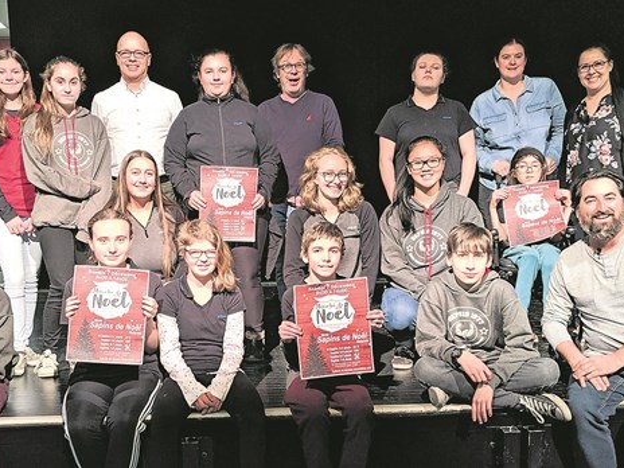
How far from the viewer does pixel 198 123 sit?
3.81m

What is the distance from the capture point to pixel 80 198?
11.8ft

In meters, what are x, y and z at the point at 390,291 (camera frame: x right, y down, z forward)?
(0.40, 0.29, 3.66)

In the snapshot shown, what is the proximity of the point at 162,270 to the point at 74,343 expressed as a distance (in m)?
0.68

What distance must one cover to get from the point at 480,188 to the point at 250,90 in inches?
94.2

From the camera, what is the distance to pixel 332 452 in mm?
3093

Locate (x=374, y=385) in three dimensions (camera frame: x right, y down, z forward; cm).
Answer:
(30, 73, 346)

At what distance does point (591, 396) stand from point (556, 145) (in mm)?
1991

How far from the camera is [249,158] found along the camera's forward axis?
153 inches

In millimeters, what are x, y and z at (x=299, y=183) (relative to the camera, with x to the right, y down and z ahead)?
(-73, -287, 4068)

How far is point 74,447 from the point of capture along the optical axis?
9.23 feet

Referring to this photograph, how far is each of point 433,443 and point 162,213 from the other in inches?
65.6

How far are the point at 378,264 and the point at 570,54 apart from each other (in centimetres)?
365

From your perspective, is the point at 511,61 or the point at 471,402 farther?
the point at 511,61

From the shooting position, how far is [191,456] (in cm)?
295

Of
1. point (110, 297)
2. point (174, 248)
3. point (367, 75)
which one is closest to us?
point (110, 297)

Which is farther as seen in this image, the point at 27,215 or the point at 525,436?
the point at 27,215

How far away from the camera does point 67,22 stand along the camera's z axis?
567cm

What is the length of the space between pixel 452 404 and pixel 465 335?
1.02 feet

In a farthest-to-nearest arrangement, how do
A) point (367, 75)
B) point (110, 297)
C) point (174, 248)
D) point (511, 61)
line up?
1. point (367, 75)
2. point (511, 61)
3. point (174, 248)
4. point (110, 297)

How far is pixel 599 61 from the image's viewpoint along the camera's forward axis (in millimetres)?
4287

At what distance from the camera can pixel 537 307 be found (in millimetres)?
5146
